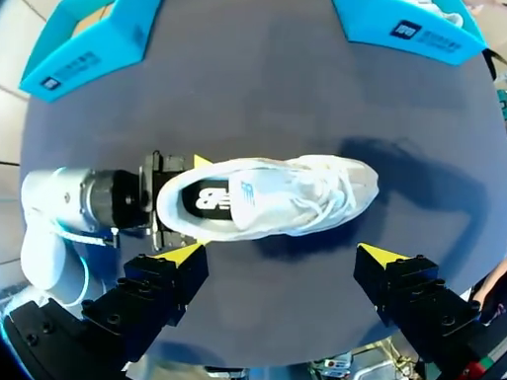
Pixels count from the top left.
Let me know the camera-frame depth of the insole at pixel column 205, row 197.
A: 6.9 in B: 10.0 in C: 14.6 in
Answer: B
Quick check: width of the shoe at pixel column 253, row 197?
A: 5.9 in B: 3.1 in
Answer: B
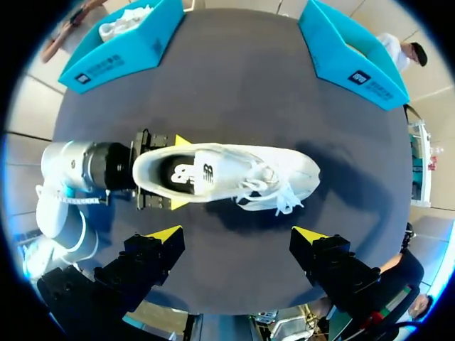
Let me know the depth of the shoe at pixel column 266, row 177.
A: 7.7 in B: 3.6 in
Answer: A
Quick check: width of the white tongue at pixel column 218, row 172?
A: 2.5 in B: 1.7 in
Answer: B
